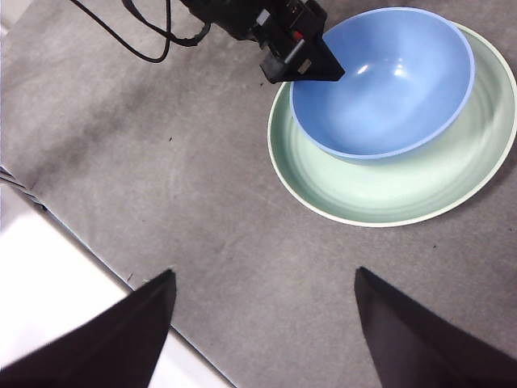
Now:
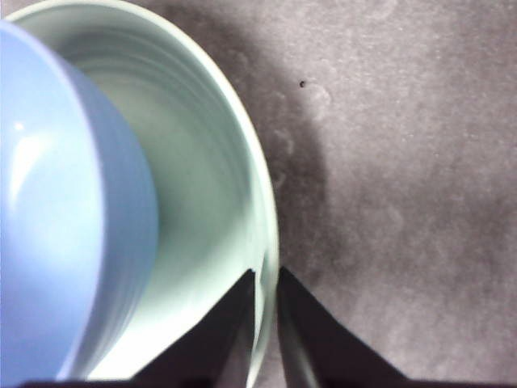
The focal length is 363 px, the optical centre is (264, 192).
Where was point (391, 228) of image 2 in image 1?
out of view
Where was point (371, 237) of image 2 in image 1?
out of view
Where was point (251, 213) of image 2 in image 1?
[490, 126]
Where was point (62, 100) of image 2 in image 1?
[410, 55]
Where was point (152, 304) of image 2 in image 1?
[411, 160]
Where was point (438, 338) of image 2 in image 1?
out of view
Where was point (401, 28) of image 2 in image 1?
out of view
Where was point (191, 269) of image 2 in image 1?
[439, 149]
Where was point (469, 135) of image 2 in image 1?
out of view
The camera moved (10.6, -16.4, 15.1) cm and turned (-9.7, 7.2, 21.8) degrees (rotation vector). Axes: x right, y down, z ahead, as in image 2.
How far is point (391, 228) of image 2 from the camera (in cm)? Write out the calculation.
Same point in image 1: out of view, so can't triangulate
Depth by eye ≈ 13.0 cm
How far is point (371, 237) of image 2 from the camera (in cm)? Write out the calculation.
Same point in image 1: out of view, so can't triangulate
Depth by eye ≈ 13.2 cm
